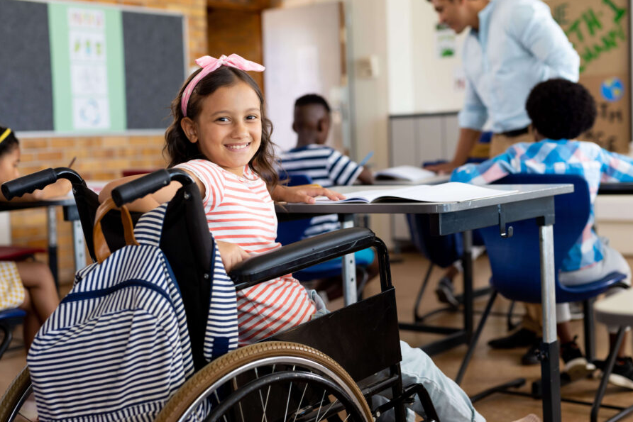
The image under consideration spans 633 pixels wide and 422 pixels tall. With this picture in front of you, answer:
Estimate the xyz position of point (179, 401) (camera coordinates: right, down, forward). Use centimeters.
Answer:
(-17, 24, 97)

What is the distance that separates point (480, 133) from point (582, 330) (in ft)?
3.13

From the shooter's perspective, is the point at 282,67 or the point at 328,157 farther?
the point at 282,67

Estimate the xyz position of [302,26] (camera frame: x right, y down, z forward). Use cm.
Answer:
(-11, -143, 601)

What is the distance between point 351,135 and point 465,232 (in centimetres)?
311

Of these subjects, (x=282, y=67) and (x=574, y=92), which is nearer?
(x=574, y=92)

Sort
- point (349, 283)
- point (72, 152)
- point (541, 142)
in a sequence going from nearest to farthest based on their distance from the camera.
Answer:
point (349, 283) → point (541, 142) → point (72, 152)

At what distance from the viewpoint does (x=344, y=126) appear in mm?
5908

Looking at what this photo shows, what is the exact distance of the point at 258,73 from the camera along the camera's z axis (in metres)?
6.34

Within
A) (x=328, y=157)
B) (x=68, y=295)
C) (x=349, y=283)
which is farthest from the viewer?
(x=328, y=157)

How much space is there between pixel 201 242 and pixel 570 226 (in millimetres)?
1389

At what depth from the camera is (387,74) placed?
5.82 meters

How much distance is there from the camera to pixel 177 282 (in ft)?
3.57

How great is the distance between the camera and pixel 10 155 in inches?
98.3

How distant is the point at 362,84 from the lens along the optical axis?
235 inches

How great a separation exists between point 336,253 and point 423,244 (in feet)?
6.06

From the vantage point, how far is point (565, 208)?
2141mm

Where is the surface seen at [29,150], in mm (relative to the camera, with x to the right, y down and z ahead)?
(-1738, -370, 4702)

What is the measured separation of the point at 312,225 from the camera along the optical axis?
2776 mm

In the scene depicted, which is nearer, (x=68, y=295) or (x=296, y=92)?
(x=68, y=295)

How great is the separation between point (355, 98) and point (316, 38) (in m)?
0.55

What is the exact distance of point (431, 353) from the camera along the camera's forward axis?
9.47ft

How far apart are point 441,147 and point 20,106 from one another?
2.81 m
